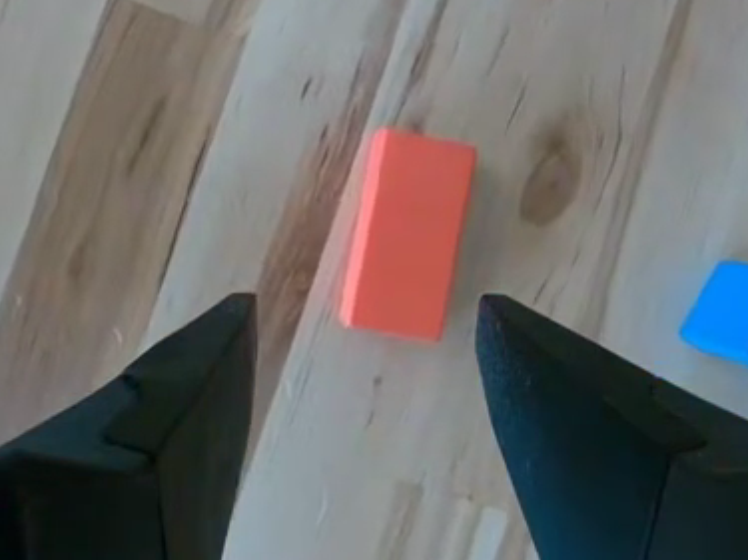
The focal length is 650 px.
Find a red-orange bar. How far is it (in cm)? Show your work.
Pixel: (405, 230)
Edges: (386, 336), (426, 136)
Apparent span = √((426 - 386)² + (336 - 136)²) = 204 px
True span ≈ 6.0 cm
Depth = focal length · true span / apparent span = 650 · 6.0 / 204 = 19.1 cm
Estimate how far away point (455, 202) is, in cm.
19.3
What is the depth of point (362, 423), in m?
0.202
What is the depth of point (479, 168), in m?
0.207
